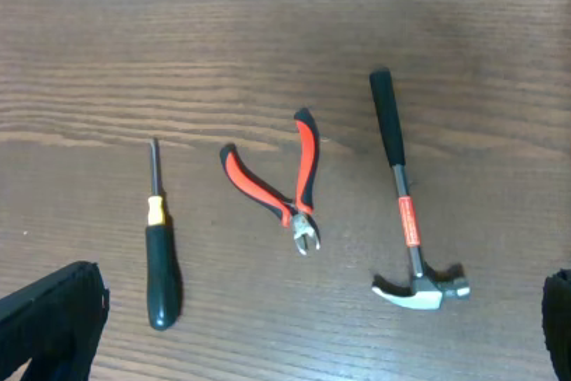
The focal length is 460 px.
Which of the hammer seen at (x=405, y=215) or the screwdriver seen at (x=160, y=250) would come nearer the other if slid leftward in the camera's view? the hammer
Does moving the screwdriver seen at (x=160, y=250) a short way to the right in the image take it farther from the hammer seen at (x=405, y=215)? no
